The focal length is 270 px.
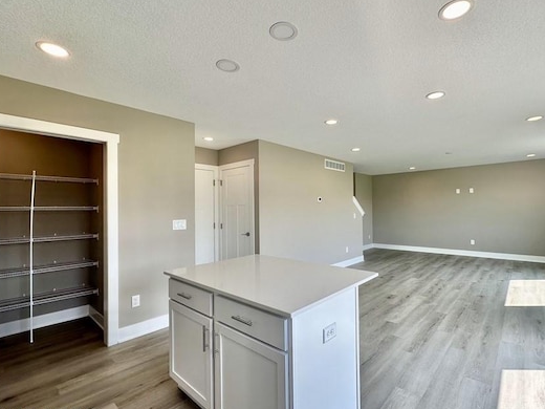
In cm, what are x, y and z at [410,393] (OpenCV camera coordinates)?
(101, 138, 188)

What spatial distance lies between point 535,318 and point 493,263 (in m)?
3.55

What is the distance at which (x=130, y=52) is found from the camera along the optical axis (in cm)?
198

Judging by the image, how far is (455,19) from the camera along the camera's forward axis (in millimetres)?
1481

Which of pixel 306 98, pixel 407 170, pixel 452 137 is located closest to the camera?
pixel 306 98

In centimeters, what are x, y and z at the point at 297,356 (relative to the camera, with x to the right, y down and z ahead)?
(12, 70, 123)

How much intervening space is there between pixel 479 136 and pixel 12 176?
5.97 metres

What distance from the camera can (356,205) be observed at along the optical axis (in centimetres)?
667

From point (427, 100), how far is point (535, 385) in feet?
8.43

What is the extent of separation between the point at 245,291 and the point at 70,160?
3450mm

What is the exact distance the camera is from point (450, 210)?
7.17 metres

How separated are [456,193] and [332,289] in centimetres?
747

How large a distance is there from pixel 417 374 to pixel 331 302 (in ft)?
4.54

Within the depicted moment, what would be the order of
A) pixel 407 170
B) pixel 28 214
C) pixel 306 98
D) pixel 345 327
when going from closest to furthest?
pixel 345 327 → pixel 306 98 → pixel 28 214 → pixel 407 170

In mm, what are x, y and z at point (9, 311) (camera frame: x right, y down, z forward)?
(-2850, 1179, 3216)

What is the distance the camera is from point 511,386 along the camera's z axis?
6.12 feet

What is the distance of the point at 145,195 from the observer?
3.13 meters

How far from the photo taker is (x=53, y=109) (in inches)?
103

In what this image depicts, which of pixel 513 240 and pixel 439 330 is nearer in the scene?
pixel 439 330

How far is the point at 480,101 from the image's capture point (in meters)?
2.60

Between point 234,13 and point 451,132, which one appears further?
point 451,132

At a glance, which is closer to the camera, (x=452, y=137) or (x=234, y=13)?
(x=234, y=13)

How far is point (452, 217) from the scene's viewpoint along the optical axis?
281 inches
